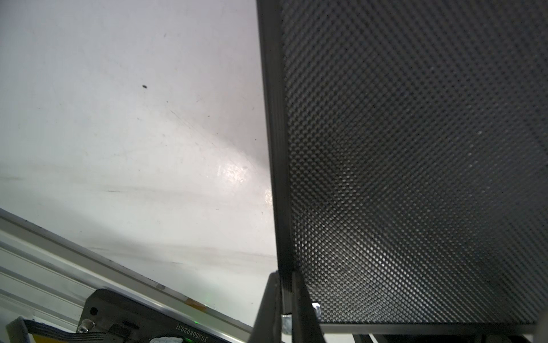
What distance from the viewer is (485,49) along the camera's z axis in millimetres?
61

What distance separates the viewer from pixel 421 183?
0.076 meters

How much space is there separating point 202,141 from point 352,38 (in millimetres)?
101

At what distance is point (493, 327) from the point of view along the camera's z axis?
10.6cm

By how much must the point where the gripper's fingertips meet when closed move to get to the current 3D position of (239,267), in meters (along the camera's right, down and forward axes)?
(-0.033, 0.026, 0.067)

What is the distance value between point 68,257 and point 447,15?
10.95 inches

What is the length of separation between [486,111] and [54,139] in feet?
0.770

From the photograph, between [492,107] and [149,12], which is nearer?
[492,107]

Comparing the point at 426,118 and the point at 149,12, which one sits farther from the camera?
the point at 149,12

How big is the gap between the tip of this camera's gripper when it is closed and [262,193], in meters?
0.056

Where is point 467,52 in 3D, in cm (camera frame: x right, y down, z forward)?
(6.1, -3.6, 6.1)

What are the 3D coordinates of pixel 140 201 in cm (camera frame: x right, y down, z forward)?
(-10.5, 2.2, 14.4)

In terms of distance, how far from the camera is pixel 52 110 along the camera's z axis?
4.85 inches

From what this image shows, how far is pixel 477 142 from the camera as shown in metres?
0.070

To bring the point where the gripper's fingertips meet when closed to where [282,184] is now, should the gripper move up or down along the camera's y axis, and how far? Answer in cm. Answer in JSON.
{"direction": "up", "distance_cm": 4.5}

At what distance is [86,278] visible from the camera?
0.172m

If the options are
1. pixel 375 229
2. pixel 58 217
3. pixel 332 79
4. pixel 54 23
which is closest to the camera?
pixel 332 79

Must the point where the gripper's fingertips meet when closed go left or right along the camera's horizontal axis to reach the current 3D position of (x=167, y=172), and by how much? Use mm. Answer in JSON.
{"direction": "left", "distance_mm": 78}

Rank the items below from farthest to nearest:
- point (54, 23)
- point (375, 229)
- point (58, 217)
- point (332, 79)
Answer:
point (58, 217) > point (54, 23) > point (375, 229) > point (332, 79)

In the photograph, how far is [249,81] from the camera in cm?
11.2

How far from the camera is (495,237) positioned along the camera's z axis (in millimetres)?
85

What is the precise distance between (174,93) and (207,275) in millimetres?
140

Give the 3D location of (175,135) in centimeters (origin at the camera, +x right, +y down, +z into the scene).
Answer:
(-6.8, -2.2, 12.5)

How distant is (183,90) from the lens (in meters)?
0.115

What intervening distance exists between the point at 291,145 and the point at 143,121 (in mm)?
107

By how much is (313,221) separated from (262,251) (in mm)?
88

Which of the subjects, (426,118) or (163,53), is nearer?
(426,118)
